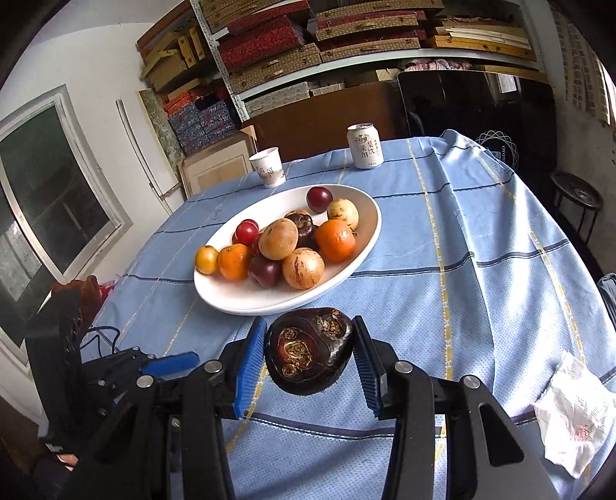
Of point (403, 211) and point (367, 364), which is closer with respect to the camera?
point (367, 364)

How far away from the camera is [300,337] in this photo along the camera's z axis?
10.8 centimetres

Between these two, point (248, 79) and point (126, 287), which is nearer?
point (126, 287)

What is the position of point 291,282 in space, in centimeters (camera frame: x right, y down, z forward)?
(-1.9, 2.1, 24.1)

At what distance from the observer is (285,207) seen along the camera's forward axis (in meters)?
0.394

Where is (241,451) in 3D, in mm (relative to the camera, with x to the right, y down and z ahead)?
(-56, 155, 143)

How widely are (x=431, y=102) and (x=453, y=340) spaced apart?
1.165 meters

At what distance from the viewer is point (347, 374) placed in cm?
17.7

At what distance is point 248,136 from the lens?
122.0 cm

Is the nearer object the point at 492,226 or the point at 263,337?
the point at 263,337

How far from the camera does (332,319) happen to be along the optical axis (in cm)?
11.2

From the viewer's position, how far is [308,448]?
0.137m

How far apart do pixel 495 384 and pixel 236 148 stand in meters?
1.507

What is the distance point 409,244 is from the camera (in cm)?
26.3

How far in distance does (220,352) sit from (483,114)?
1.376 meters

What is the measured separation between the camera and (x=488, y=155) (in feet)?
1.116

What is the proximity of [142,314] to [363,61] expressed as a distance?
1.364 meters

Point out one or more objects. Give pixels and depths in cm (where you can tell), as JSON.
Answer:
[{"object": "crumpled tissue", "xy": [573, 419]}, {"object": "white drink can", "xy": [365, 146], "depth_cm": 41.8}, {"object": "paper cup", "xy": [269, 167], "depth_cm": 50.2}, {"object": "white oval plate", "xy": [362, 246]}]
